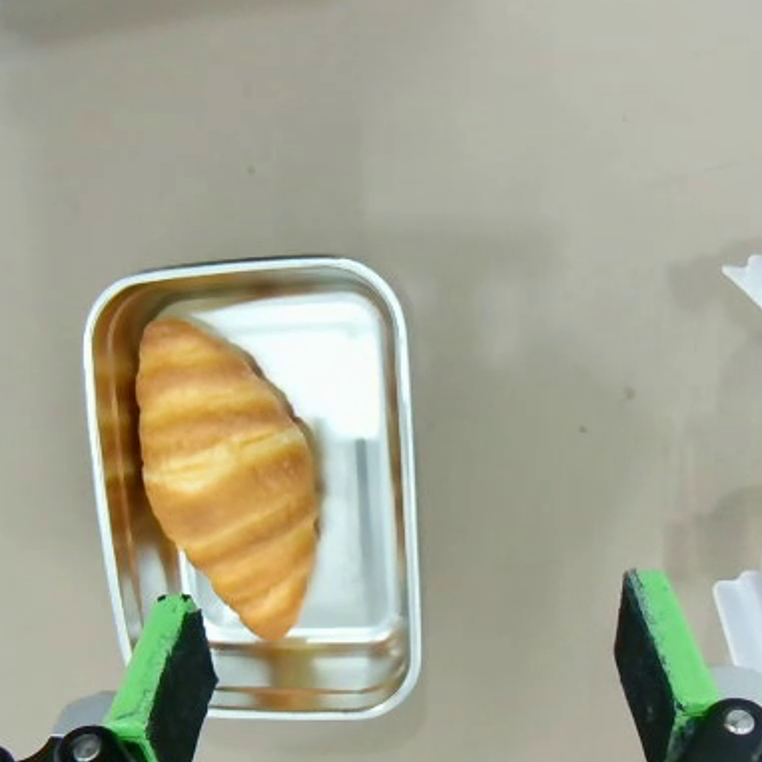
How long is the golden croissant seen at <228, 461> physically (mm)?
about 120mm
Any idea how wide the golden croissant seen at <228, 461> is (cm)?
about 7.0cm
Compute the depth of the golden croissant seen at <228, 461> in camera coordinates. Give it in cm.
about 27.7cm
